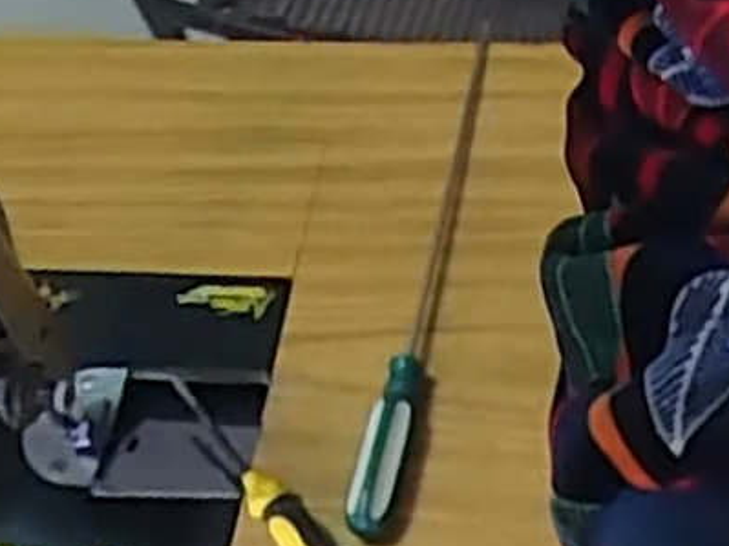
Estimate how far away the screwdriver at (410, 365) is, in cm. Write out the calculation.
Edges: (488, 38), (348, 529)
Actual size across the line of sight ≈ 26.6 cm
Size in pixels = √((488 − 348)² + (529 − 38)²) = 511 px
Focal length ≈ 1350 px
Depth = focal length × actual size ÷ size in pixels = 1350 × 26.6 ÷ 511 = 70.3 cm
